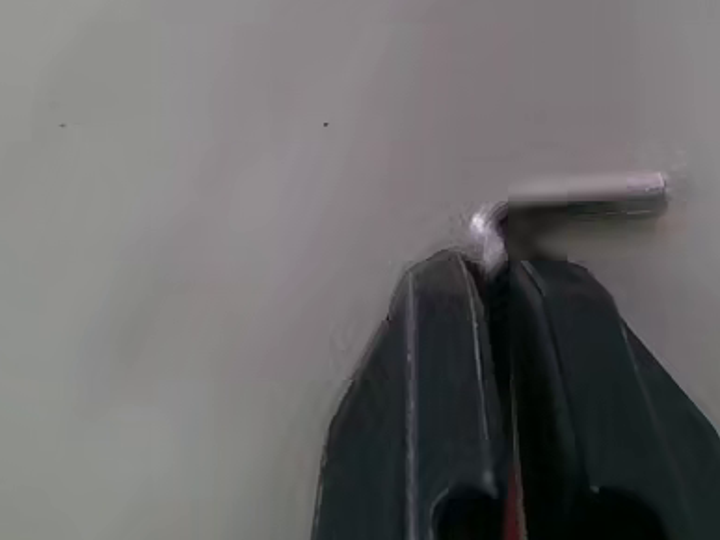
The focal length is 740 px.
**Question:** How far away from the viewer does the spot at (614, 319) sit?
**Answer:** 7.5 cm

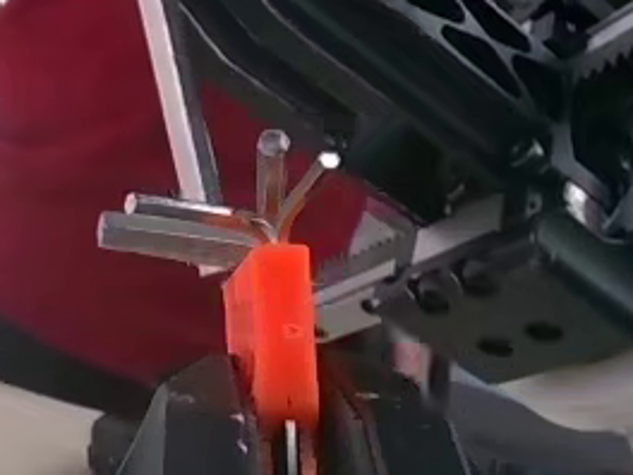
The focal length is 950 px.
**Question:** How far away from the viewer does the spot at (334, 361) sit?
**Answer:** 9.1 cm

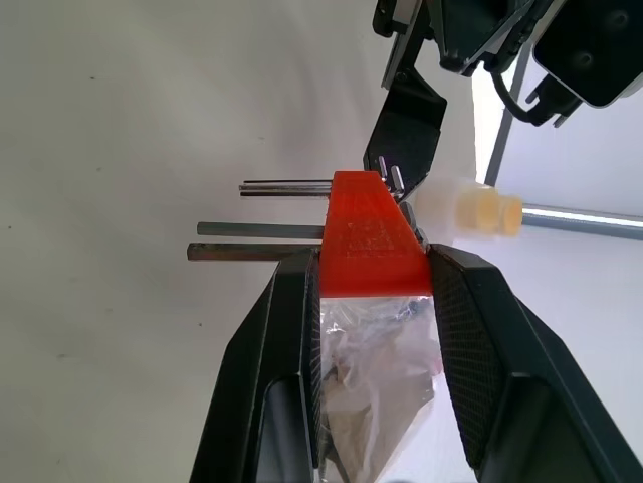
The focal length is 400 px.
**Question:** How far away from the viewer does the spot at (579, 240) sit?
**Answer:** 85.0 cm

